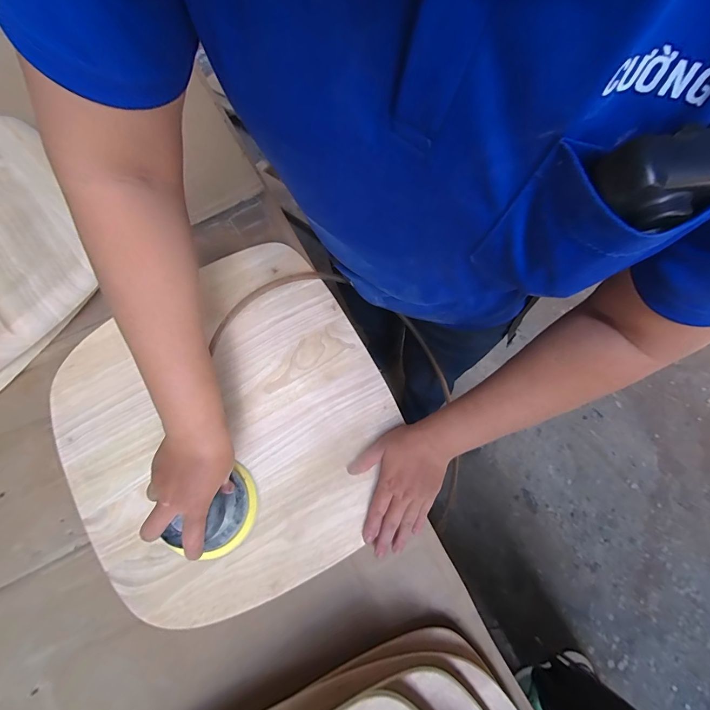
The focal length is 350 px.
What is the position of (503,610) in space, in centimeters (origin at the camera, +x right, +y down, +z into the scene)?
(44.1, 75.8, 104.6)

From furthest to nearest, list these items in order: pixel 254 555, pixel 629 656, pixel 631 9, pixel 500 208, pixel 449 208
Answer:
pixel 629 656, pixel 254 555, pixel 449 208, pixel 500 208, pixel 631 9

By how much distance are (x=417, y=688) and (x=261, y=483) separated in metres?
0.270

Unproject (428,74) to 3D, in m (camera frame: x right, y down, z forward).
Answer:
(0.034, -0.129, 0.162)

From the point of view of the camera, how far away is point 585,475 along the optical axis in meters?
1.189

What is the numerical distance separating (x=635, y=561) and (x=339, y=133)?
59.00 inches

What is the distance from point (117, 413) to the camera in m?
0.475

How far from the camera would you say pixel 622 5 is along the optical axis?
4.64 inches

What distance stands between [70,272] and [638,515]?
1.618 meters

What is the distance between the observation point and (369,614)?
0.438m

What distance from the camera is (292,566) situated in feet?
1.421

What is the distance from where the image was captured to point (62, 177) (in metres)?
0.239

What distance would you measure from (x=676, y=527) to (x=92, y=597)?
154.4 cm

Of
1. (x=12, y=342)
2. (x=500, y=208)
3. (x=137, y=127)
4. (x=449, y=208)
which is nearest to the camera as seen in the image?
(x=500, y=208)

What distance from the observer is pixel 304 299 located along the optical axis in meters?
0.509

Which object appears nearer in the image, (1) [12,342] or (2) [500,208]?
(2) [500,208]

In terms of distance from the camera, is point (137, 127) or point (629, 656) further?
point (629, 656)

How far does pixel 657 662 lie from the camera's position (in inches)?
40.82

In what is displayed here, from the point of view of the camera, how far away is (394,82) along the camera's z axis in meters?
0.176

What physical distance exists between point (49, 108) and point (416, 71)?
0.743ft

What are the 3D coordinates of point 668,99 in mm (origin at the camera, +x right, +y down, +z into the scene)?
(124, -101, 139)

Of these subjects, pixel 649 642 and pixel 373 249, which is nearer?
pixel 373 249

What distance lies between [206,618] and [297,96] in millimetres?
537
